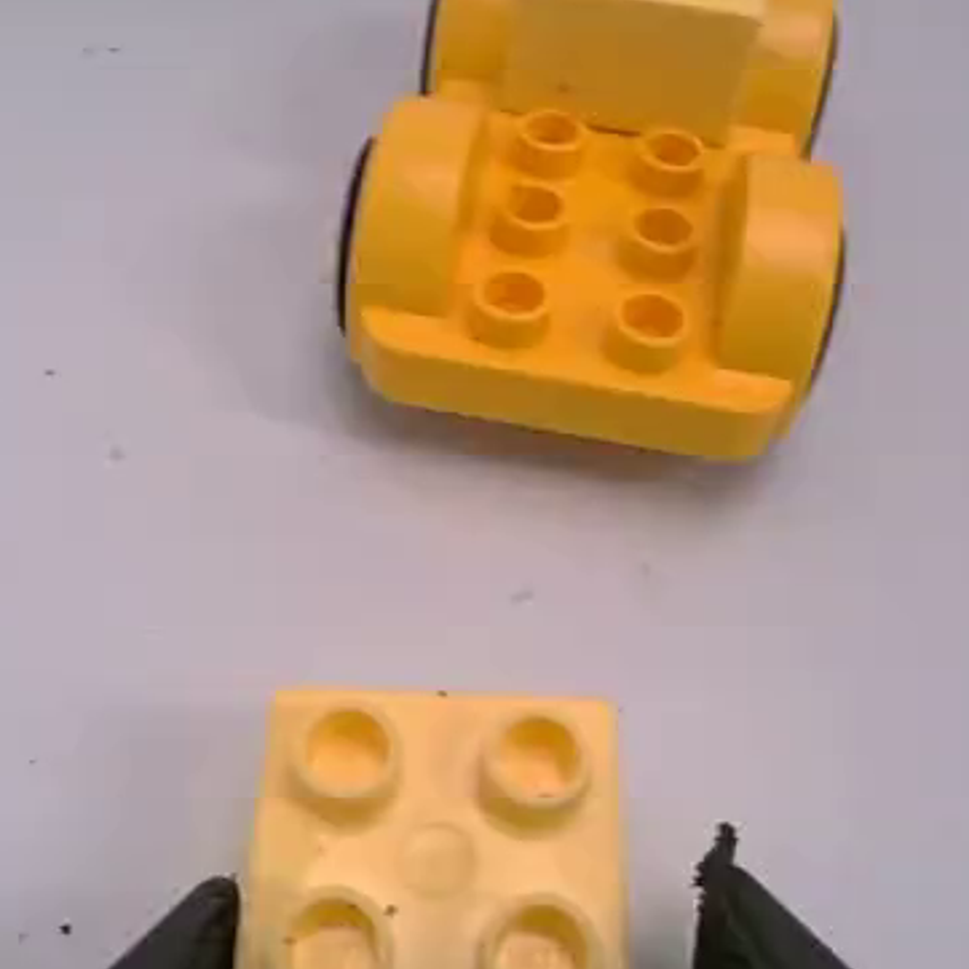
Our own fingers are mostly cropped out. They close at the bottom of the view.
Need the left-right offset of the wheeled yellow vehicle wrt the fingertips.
Right 1.4 cm.
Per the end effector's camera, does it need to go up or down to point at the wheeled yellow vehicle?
Up.
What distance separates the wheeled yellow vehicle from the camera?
Around 12.6 cm.
